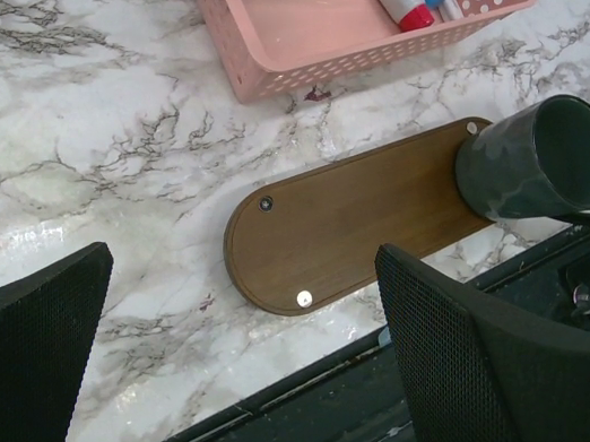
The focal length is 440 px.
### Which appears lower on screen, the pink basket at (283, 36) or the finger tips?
The finger tips.

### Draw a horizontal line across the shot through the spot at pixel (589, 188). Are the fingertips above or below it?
Below.

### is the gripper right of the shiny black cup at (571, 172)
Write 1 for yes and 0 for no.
0

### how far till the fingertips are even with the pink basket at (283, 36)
0.282 m.

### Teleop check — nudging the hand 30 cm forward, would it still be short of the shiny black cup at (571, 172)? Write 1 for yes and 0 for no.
0

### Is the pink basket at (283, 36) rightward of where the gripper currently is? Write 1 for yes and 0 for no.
1

